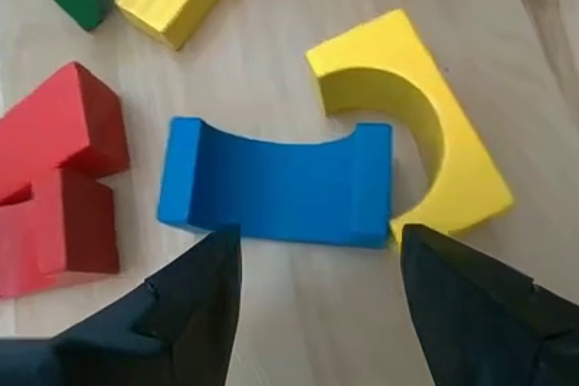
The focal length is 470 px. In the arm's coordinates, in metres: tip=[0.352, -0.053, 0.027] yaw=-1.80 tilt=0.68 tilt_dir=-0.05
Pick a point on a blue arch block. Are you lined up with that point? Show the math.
Blue arch block: at (275, 182)
Where the gripper would land if lowered straight down: (328, 268)
Gap right in the picture ≈ -0.014 m
Gap up in the picture ≈ 0.024 m
Picture right, in the arm's axes = (cos(yaw), sin(yaw)) = (cos(-1.80), sin(-1.80)) = (-0.227, -0.974)
Picture up, in the arm's axes = (-sin(yaw), cos(yaw)) = (0.974, -0.227)
Move = gap right · picture right + gap up · picture up = -0.014 · (-0.227, -0.974) + 0.024 · (0.974, -0.227) = (0.027, 0.008) m
Goal = tip + move = (0.352, -0.053) + (0.027, 0.008) = (0.379, -0.045) m
Length of the move = √(0.027² + 0.008²) = 0.028 m
Lined up (within 0.02 m)? 0.028 ≥ 0.02, so no
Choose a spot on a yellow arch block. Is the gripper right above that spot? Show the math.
Yellow arch block: at (412, 124)
Where the gripper would land if lowered straight down: (328, 268)
Gap right in the picture ≈ 0.028 m
Gap up in the picture ≈ 0.040 m
Picture right, in the arm's axes = (cos(yaw), sin(yaw)) = (cos(-1.80), sin(-1.80)) = (-0.227, -0.974)
Picture up, in the arm's axes = (-sin(yaw), cos(yaw)) = (0.974, -0.227)
Move = gap right · picture right + gap up · picture up = 0.028 · (-0.227, -0.974) + 0.040 · (0.974, -0.227) = (0.033, -0.036) m
Goal = tip + move = (0.352, -0.053) + (0.033, -0.036) = (0.385, -0.089) m
Length of the move = √(0.033² + (-0.036)²) = 0.049 m
Lined up (within 0.02 m)? 0.049 ≥ 0.02, so no
